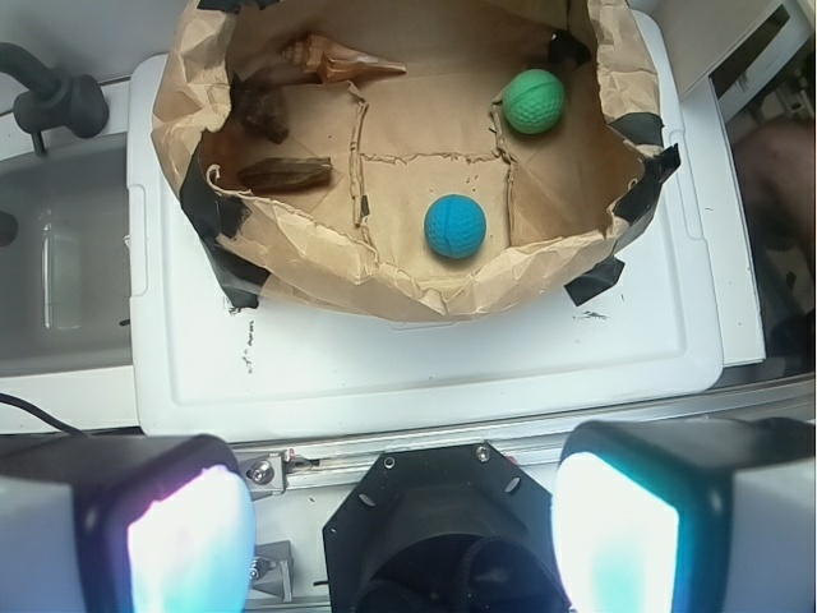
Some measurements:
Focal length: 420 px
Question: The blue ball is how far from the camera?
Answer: About 0.262 metres.

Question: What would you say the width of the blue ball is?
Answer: I'd put it at 0.039 metres.

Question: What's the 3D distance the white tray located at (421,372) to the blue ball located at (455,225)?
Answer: I get 0.099 metres.

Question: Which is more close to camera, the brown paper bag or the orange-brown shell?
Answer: The brown paper bag is in front.

